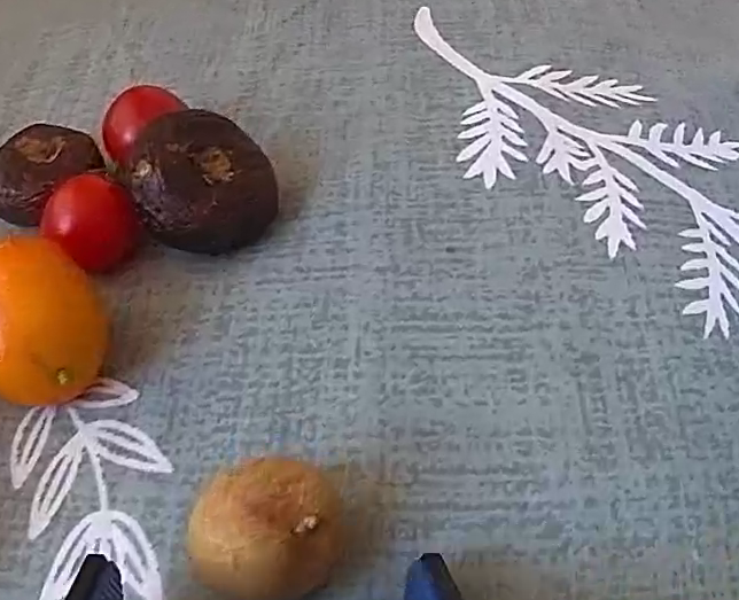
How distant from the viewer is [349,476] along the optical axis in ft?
0.459

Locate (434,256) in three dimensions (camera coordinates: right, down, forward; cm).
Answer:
(1.7, -1.1, 18.0)

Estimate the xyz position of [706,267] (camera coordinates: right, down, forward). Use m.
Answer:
(0.090, -0.011, 0.173)

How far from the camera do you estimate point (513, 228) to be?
18.5 centimetres

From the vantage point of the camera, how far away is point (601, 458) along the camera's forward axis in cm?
14.0

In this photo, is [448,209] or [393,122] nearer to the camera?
[448,209]

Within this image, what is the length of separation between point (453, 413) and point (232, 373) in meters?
0.051

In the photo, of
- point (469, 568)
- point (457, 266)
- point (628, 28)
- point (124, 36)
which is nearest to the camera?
point (469, 568)

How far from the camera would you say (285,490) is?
116 mm

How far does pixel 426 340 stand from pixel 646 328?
0.054 m

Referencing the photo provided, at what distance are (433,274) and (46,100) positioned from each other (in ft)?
0.582

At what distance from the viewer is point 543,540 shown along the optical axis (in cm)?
12.9

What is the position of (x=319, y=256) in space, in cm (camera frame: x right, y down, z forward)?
(-1.3, -1.1, 18.3)

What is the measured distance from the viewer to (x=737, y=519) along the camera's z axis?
0.127 meters

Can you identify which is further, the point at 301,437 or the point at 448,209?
the point at 448,209

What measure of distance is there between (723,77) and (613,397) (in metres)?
0.158

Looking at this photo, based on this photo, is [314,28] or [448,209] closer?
[448,209]

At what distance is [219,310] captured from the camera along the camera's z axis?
17.3 cm

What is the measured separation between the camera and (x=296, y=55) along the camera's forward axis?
25.2cm

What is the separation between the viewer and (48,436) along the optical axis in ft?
0.495

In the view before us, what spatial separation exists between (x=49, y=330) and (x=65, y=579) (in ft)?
0.176

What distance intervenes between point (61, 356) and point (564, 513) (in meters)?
0.111

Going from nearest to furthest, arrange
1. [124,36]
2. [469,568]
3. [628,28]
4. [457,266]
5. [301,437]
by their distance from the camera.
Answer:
[469,568] < [301,437] < [457,266] < [628,28] < [124,36]
